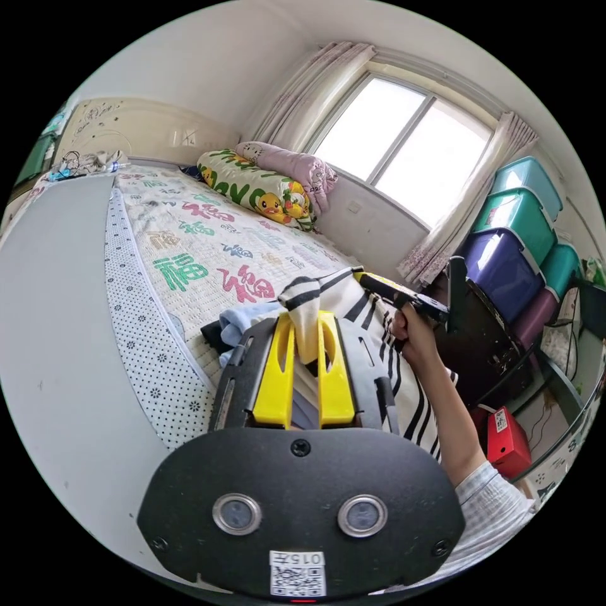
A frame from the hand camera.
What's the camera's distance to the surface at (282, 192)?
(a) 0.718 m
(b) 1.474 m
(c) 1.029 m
(c) 1.029 m
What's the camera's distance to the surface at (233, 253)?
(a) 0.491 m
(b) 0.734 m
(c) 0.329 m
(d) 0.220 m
(a) 0.491 m
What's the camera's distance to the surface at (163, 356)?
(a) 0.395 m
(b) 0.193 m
(b) 0.193 m
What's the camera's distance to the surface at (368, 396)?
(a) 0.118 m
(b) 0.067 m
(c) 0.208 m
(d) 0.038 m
(b) 0.067 m
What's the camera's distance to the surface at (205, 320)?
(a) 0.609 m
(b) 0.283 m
(b) 0.283 m
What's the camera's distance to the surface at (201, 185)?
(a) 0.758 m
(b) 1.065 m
(b) 1.065 m
